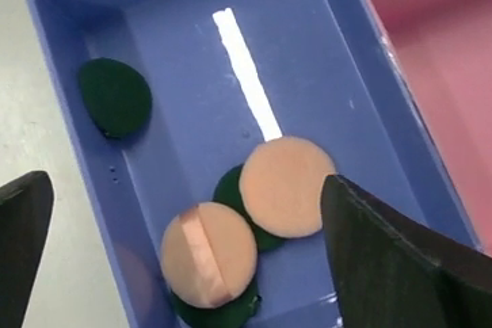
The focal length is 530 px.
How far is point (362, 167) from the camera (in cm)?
31.7
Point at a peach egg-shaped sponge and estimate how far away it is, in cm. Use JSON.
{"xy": [209, 256], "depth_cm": 30.0}
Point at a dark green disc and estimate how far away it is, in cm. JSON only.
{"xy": [115, 91], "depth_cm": 32.6}
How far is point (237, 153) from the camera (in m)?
0.33
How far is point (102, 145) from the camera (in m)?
0.31
